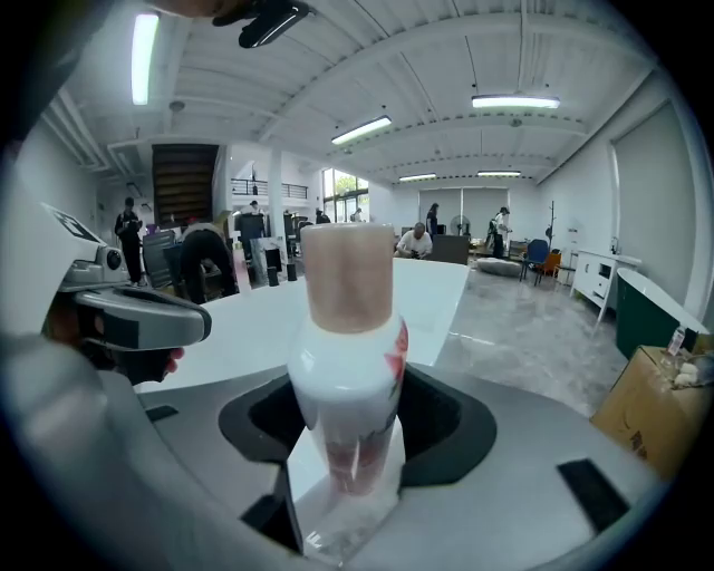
In camera coordinates, pixel x=402, y=143 has a depth of 3.1 m.
From the lens, pixel x=444, y=151 is about 3.2 m away.
Of pixel x=453, y=243 and pixel x=245, y=286, the one sitting further away is pixel x=453, y=243.
In camera coordinates, pixel x=228, y=305 has a depth of 0.5 m.
In the depth comparison of pixel x=431, y=349 and pixel x=254, y=138, the closer one is pixel x=431, y=349.
The segment joining pixel x=228, y=305 and pixel x=453, y=243 has a length of 2.3 m.
